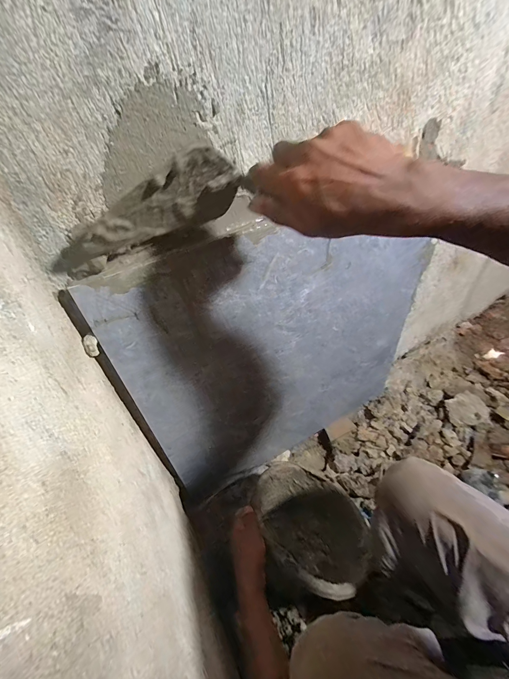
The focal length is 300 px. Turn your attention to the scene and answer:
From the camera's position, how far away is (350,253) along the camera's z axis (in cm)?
48.4

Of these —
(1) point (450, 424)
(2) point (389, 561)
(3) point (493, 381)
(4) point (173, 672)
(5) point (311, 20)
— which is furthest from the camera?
(3) point (493, 381)

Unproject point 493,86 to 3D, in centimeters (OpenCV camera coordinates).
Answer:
(37.2, -39.4, 46.6)

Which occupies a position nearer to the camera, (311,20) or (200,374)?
(311,20)

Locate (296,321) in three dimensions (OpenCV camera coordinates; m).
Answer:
(0.071, -0.031, 0.511)

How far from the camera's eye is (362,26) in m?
0.33

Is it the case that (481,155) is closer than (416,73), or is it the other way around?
(416,73)

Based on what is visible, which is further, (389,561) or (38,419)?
(389,561)

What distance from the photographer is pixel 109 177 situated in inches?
11.34

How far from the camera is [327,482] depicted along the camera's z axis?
659mm

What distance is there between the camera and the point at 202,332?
1.399 feet

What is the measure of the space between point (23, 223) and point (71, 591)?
0.961ft

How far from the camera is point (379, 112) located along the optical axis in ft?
1.29

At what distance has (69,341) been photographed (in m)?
0.31

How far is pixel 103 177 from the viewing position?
28.6 cm

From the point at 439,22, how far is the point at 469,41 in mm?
77

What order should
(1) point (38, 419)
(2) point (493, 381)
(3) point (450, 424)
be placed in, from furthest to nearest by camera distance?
(2) point (493, 381), (3) point (450, 424), (1) point (38, 419)

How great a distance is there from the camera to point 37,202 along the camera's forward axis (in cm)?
27.2

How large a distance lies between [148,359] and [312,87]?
37.8 centimetres

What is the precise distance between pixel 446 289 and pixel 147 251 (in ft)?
2.48

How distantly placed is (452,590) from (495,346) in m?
0.97

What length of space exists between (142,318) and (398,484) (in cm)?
42.7

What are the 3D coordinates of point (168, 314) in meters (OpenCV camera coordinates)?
(-0.109, -0.032, 0.381)
